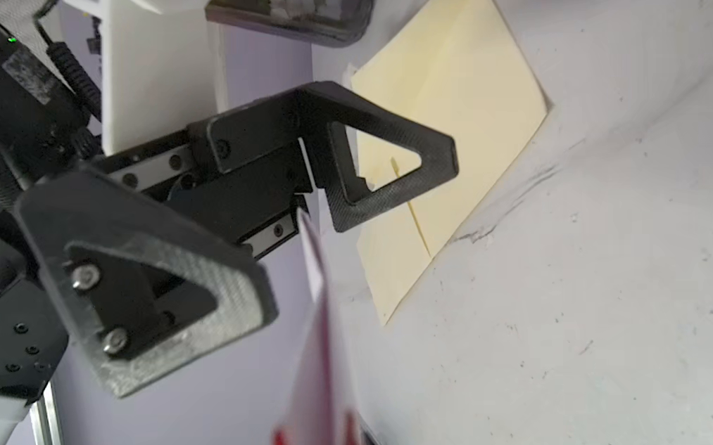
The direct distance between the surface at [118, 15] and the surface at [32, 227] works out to 7.2 cm.
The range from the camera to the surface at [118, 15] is 15.9 cm.
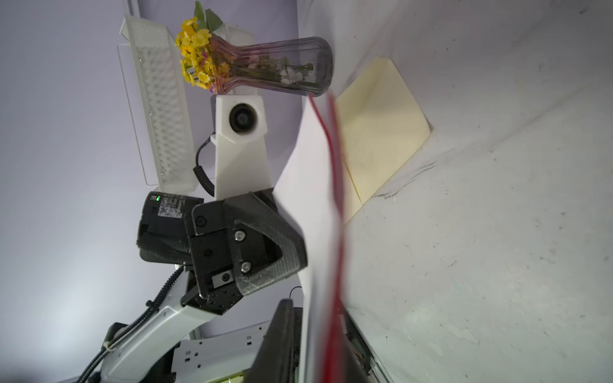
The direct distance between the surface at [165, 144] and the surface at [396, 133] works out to 53.1 cm.
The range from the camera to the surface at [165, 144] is 53.4 cm.
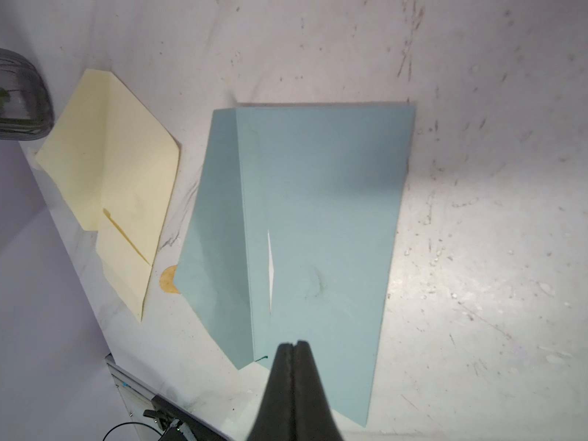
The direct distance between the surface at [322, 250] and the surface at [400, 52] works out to 11.3 cm.
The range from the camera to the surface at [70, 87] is 28.2 cm.
